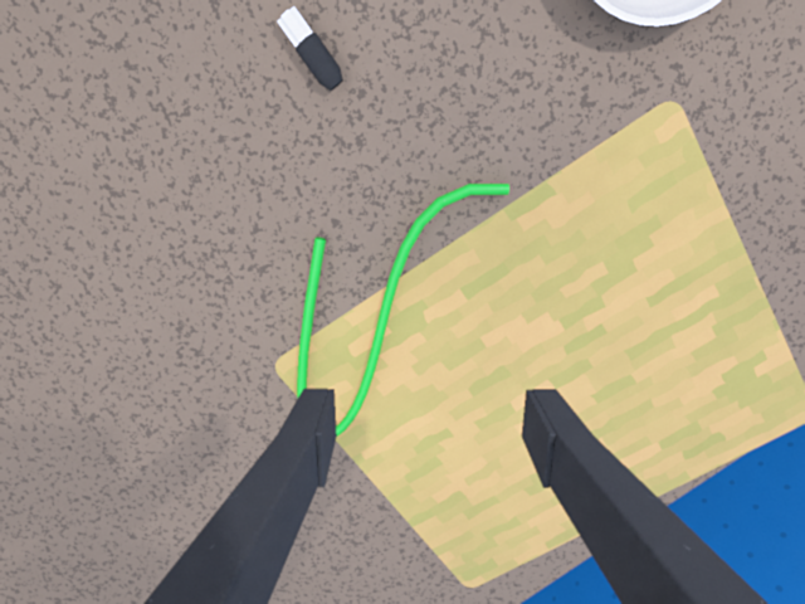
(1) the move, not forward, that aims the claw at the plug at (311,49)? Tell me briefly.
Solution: 5.7 cm to the left and 13.9 cm up, roughly.
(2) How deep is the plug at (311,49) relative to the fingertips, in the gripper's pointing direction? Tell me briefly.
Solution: Approx. 12.9 cm.
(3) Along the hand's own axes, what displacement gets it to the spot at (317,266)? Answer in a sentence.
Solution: I'd say 6.2 cm to the left, 2.0 cm up and 13.8 cm forward.
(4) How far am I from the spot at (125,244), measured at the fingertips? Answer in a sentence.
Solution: It's 23.5 cm.
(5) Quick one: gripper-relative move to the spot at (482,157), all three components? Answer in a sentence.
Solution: Go 3.8 cm to the right, 8.5 cm up and 14.4 cm forward.
